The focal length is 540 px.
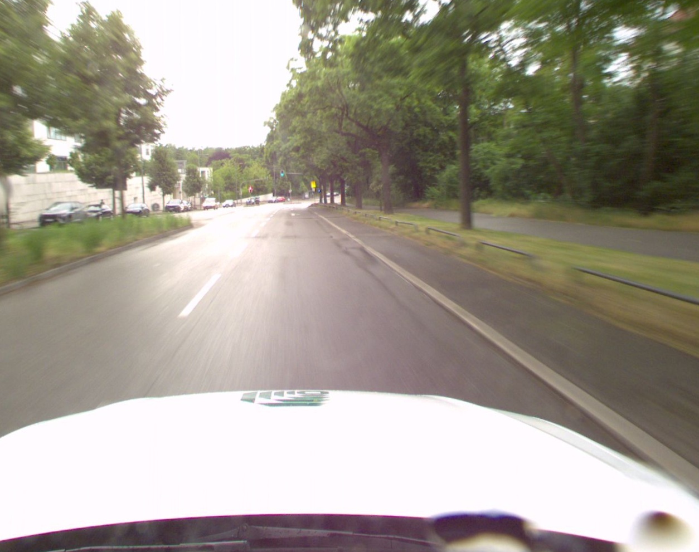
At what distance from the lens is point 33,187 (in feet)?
137

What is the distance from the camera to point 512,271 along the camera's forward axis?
898 centimetres

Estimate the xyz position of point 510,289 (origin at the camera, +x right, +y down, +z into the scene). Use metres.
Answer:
(2.16, 0.14, 8.01)

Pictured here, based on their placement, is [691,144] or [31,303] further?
[691,144]

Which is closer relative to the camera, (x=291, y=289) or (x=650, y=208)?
(x=291, y=289)

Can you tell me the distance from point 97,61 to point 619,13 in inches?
365

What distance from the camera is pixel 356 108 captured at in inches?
983

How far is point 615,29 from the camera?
17.1 feet

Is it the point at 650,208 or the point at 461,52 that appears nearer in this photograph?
the point at 461,52

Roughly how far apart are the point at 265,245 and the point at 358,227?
282 inches

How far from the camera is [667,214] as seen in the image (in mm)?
17635

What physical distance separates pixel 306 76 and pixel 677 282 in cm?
2335

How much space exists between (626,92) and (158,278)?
19731mm

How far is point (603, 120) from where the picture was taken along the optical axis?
18.9m

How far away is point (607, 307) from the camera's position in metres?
6.48

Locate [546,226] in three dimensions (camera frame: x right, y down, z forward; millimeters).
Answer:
(5898, -1601, 17622)

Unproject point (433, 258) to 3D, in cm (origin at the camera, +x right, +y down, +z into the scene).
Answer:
(167, -42, 1177)

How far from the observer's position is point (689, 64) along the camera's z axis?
460 inches

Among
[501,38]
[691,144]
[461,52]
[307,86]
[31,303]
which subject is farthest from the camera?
[307,86]

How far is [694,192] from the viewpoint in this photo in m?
17.0

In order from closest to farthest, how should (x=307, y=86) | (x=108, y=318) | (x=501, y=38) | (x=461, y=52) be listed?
(x=501, y=38)
(x=108, y=318)
(x=461, y=52)
(x=307, y=86)

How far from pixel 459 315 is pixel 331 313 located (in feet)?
4.99

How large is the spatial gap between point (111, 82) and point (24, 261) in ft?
15.6
